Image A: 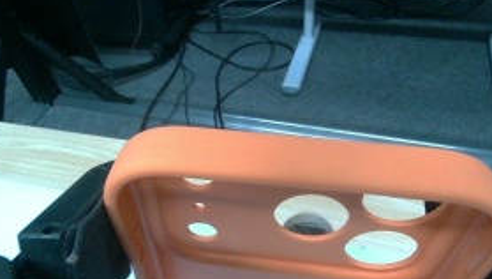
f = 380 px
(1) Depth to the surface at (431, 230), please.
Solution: 8.0 cm
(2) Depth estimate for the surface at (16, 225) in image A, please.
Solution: 36.9 cm
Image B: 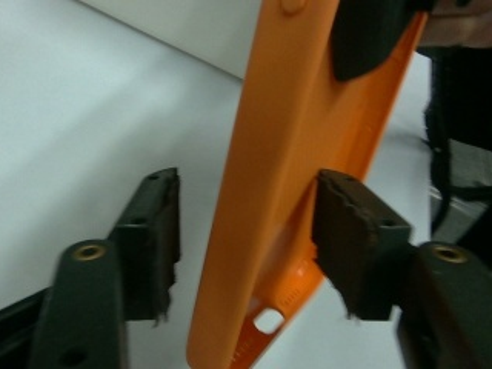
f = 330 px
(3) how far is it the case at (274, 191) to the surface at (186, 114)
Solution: 20.2 cm
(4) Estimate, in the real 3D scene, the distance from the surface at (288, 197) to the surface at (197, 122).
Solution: 17.6 cm
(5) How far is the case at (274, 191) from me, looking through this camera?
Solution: 7.0 cm
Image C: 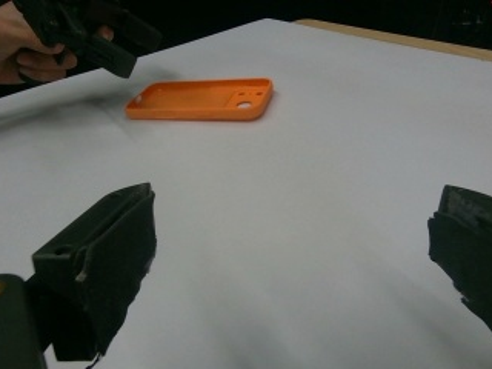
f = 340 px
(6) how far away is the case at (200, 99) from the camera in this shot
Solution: 37.6 cm
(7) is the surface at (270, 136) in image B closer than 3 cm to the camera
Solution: no
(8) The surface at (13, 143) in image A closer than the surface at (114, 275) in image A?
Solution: no
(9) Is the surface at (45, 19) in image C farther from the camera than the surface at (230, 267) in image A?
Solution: yes
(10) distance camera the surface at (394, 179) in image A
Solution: 6.4 cm
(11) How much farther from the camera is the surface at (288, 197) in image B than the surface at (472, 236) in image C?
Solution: 2.0 cm
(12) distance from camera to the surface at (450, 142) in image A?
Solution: 122.5 cm
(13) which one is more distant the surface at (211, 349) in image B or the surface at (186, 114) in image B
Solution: the surface at (186, 114) in image B
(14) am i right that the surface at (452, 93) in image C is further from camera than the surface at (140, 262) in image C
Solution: yes
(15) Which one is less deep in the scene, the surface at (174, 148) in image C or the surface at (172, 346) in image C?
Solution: the surface at (172, 346) in image C
